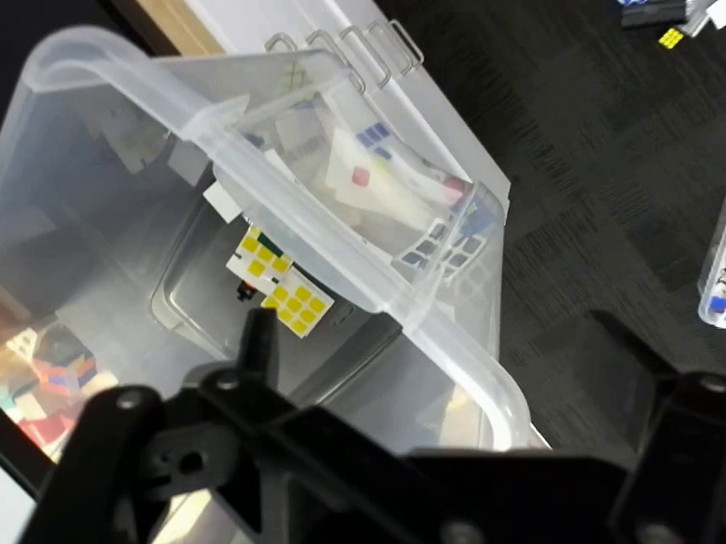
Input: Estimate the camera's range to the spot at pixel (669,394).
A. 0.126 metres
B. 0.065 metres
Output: A
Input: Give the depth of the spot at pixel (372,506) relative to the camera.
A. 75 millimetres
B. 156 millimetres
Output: A
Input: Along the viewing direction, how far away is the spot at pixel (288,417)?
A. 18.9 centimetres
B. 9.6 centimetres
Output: B
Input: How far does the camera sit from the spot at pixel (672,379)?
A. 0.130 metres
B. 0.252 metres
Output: A
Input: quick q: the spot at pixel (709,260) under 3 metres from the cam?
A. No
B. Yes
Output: B
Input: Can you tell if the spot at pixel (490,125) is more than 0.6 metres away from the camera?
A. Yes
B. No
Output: A
